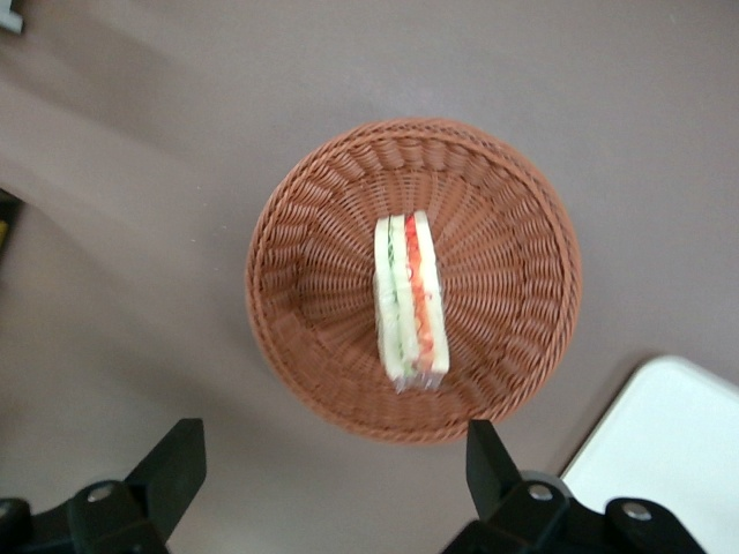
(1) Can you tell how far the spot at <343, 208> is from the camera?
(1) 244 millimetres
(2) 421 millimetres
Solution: 2
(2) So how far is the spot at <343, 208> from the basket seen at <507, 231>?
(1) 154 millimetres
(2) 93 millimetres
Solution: 1
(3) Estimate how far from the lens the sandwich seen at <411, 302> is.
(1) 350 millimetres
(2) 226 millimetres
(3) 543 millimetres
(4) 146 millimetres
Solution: 1
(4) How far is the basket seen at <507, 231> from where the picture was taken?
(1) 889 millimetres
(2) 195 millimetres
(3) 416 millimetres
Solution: 3
